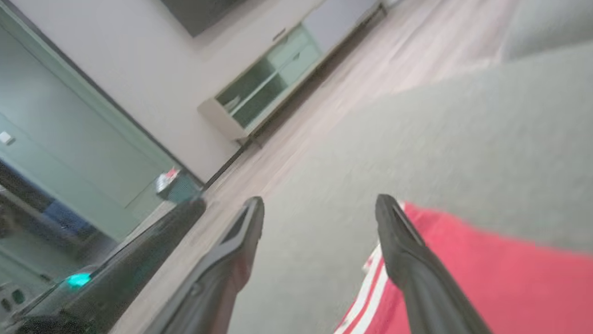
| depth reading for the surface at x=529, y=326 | 11.3 centimetres. |
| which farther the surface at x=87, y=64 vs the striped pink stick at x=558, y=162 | Striped pink stick not visible. |
